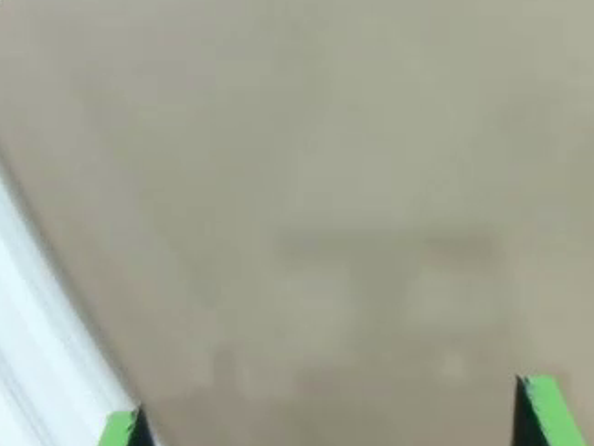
Under 100 millimeters from the camera, pixel <15, 244>?
nope

Compute the depth of pixel <406, 181> in camera coordinates. I need it in millimeters.
~247 millimeters

At what distance from the camera does pixel <229, 163> appear? I need it in millimeters.
~258 millimeters

